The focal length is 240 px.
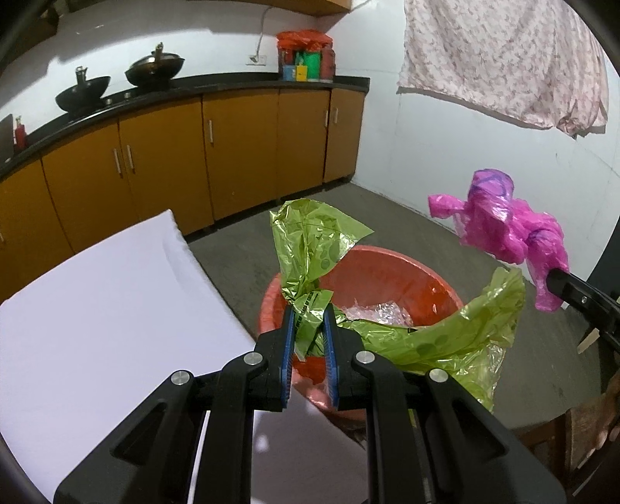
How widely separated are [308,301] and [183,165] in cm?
106.0

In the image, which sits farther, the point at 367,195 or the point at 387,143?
the point at 367,195

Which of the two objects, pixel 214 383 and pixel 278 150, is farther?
pixel 278 150

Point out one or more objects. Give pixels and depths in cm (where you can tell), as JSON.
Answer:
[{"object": "white table", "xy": [97, 302]}, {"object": "crumpled green plastic bag", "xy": [310, 268], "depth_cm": 11.9}, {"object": "orange bin", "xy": [387, 271], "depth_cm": 38.9}]

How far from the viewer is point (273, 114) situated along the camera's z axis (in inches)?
42.49

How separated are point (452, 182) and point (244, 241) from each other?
1.29 metres

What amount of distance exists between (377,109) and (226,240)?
132.7cm

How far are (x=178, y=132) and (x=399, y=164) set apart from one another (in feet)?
4.47

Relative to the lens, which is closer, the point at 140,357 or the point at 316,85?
the point at 140,357

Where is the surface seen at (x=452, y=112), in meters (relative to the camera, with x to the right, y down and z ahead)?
(0.843, -0.828, 1.050)

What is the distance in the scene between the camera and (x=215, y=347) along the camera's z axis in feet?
0.71

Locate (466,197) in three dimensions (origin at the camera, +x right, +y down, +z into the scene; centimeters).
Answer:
(97.4, -34.0, 122.7)

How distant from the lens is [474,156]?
3.515 ft

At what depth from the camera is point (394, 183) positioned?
1.58 metres

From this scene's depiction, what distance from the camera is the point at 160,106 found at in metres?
0.69

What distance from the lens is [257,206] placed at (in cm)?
142.8

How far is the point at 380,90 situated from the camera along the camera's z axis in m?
1.32

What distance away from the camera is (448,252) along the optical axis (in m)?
1.21
